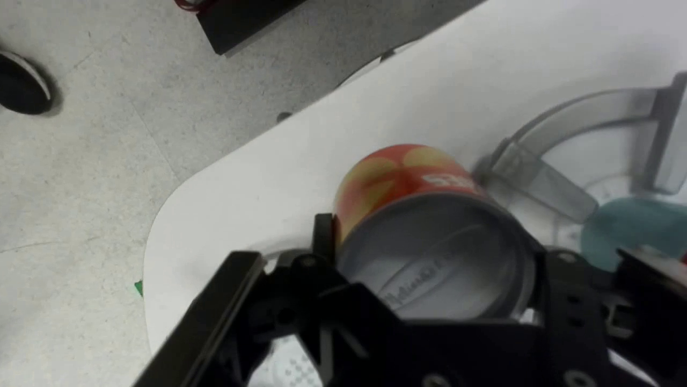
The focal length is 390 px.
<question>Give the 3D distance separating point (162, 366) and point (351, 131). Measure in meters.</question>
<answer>0.147 m</answer>
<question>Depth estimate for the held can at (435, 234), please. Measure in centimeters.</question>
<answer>13.2 cm</answer>
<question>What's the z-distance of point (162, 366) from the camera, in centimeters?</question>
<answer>8.1 cm</answer>
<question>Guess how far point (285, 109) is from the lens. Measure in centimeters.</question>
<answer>66.9 cm</answer>
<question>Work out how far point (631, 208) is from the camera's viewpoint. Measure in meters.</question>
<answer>0.161 m</answer>
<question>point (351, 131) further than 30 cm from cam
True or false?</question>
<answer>False</answer>
